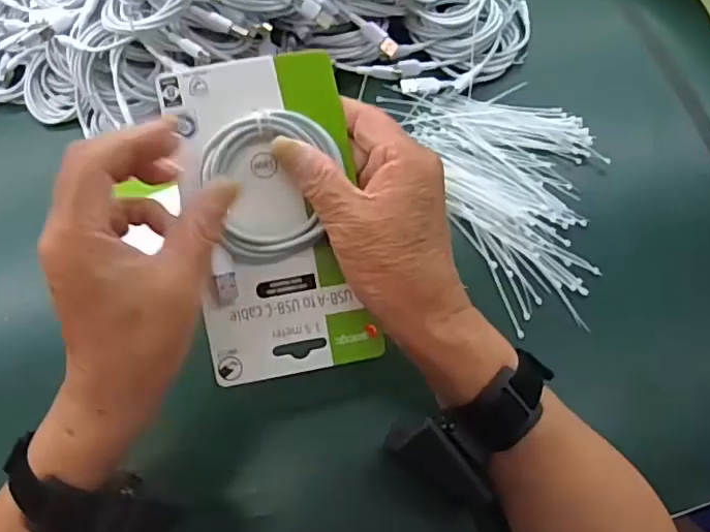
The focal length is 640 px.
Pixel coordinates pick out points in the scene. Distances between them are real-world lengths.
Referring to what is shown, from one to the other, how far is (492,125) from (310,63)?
21.3 cm

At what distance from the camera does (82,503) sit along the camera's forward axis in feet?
0.949

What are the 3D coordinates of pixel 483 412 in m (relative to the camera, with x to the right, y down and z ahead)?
(0.073, 0.077, 0.343)

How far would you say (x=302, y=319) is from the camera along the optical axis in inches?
14.21

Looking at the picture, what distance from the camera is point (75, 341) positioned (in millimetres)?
281

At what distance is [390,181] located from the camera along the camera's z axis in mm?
339

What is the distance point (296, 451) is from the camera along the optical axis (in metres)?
0.432

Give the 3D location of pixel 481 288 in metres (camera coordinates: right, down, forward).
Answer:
(0.093, 0.014, 0.467)

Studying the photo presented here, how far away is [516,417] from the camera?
336 mm

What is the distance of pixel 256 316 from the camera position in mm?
355

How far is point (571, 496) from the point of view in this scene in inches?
12.79

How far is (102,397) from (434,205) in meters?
0.197

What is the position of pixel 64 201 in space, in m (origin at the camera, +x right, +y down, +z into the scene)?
(-0.129, -0.032, 0.269)

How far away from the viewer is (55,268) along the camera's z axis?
0.889ft
